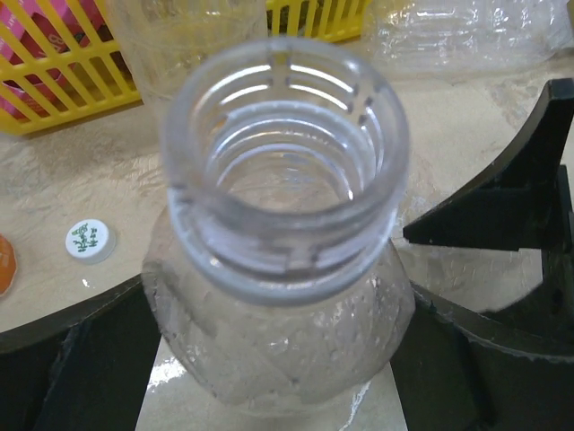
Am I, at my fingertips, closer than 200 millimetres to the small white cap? yes
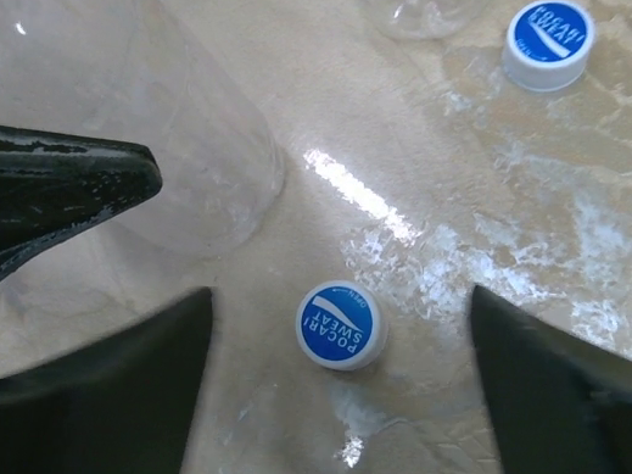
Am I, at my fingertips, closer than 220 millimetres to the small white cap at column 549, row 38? yes
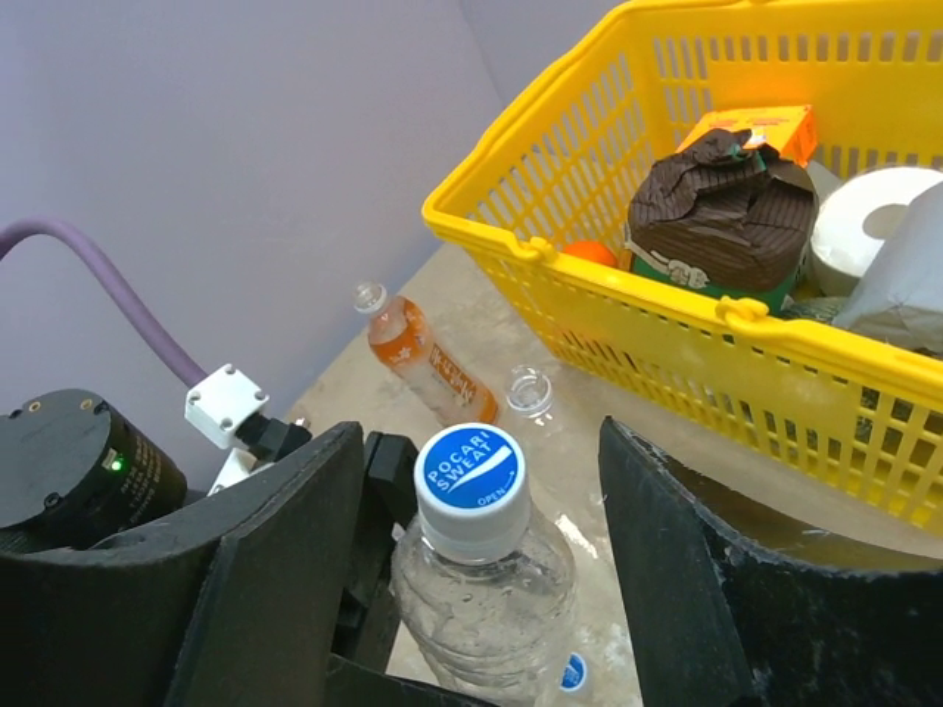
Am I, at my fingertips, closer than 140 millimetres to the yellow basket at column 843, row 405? no
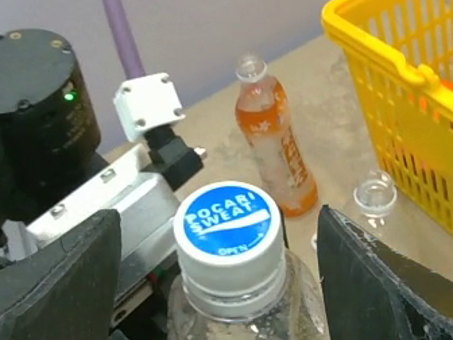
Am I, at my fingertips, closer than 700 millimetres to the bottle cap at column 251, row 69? yes
